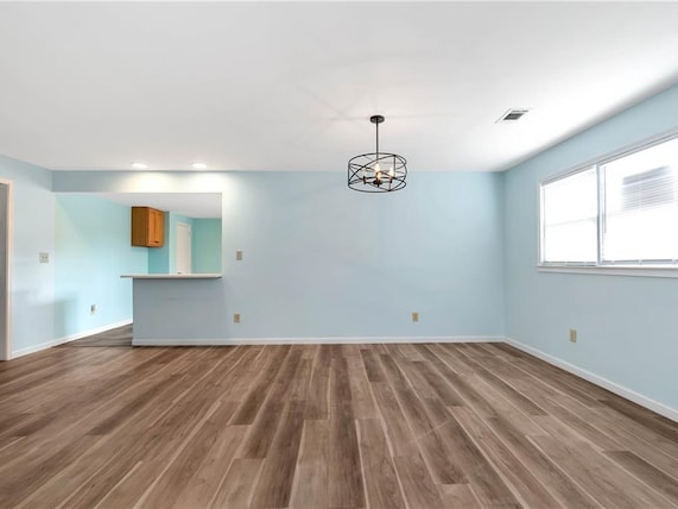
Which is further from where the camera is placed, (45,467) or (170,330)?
(170,330)

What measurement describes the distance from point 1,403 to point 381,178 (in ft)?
11.7

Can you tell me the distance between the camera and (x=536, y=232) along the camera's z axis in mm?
3803

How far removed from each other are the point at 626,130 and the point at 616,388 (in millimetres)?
2170

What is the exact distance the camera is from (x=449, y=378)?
3.00m

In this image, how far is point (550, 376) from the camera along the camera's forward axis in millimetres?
3056

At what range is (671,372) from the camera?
223 centimetres

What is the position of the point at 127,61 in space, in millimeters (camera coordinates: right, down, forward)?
(-1326, -1211, 1957)

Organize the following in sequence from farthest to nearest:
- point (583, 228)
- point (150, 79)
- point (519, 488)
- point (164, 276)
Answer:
point (164, 276) > point (583, 228) > point (150, 79) > point (519, 488)

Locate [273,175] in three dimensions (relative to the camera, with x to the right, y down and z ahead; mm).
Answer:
(-929, -1122, 4427)

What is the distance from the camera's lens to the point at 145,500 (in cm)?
146

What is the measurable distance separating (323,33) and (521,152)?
2975mm

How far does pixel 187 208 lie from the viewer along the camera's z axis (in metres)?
6.00

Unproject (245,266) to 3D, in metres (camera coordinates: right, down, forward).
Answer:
(-1.33, 0.17, 4.40)

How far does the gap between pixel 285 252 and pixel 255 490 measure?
123 inches

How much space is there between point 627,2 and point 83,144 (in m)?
4.54

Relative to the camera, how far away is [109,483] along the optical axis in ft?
5.20

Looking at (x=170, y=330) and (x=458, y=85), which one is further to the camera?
(x=170, y=330)

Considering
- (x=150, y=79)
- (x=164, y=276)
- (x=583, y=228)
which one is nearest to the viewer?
(x=150, y=79)

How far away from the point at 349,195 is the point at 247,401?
2.92 m

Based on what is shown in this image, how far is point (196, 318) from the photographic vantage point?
440 centimetres

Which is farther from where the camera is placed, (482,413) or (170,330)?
(170,330)

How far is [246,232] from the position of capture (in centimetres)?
440
